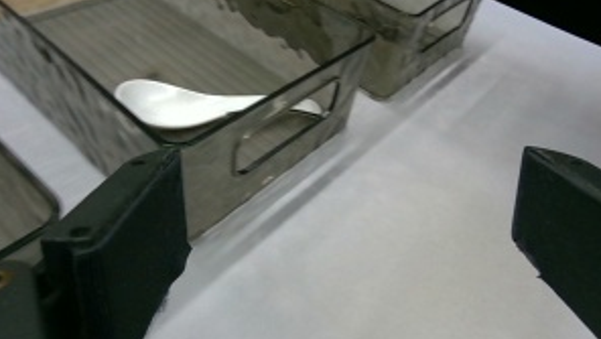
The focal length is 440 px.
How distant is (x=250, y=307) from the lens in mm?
220

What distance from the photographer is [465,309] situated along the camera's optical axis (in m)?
0.233

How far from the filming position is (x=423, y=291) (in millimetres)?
237

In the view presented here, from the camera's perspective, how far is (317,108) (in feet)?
0.992

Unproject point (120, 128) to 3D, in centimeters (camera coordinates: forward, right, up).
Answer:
(20.4, -8.2, 1.9)

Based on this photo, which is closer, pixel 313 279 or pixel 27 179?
pixel 27 179

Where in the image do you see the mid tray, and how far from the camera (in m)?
(364, 49), 0.255 m

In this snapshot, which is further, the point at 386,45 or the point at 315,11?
the point at 386,45

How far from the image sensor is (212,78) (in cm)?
33.1

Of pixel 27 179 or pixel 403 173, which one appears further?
pixel 403 173

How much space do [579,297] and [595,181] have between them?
0.070ft

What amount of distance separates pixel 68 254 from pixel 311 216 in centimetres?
20.1

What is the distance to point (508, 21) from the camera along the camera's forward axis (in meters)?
0.474

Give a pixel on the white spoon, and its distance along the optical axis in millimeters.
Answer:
(179, 104), 286 millimeters

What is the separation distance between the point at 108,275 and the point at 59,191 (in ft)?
0.690

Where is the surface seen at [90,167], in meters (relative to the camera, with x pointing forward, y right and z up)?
(0.263, -0.123, 0.002)

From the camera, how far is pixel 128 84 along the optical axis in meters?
0.277

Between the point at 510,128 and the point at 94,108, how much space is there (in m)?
0.296

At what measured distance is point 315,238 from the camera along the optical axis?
251 millimetres
